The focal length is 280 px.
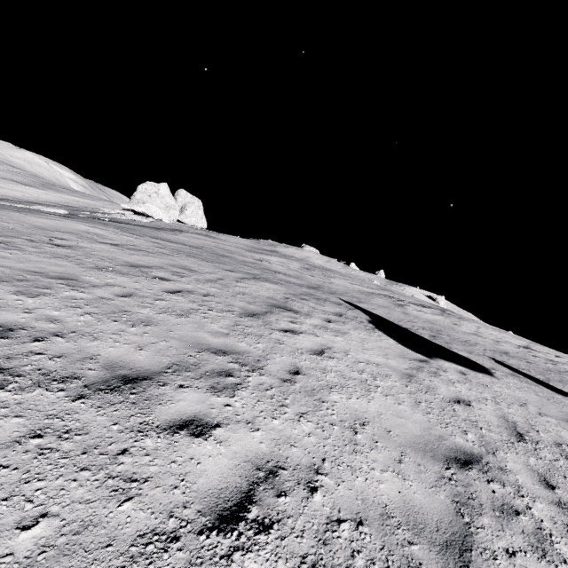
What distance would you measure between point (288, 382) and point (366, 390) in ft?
5.35

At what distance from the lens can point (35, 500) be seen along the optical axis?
7.16 ft

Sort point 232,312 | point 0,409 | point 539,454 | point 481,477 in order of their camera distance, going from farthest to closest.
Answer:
point 232,312 → point 539,454 → point 481,477 → point 0,409

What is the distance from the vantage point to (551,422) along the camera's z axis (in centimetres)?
670

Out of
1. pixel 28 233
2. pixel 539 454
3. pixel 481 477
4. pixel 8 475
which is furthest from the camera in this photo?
pixel 28 233

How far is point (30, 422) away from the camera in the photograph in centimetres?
277

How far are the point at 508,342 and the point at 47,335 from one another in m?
20.4

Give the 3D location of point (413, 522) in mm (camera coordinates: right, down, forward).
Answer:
(1349, 2489, 2967)

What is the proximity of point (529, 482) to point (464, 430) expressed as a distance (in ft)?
3.33

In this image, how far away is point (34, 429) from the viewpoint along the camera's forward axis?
2.72 m

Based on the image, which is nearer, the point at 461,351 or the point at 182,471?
the point at 182,471

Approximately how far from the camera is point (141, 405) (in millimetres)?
3408

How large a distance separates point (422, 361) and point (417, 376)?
4.70 feet

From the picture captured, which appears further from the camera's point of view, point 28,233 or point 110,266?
point 28,233

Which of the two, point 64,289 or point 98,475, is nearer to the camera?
point 98,475

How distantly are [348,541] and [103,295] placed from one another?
5983mm

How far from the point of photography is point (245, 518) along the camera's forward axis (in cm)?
251

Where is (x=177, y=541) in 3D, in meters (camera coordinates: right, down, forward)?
(-0.82, 1.99, 2.19)

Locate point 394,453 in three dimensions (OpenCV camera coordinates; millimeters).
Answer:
(1527, 2337, 3926)

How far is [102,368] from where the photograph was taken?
150 inches

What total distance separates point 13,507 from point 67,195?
56.5 metres

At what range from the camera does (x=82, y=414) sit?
9.98ft

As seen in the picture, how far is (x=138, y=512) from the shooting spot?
2.31 metres
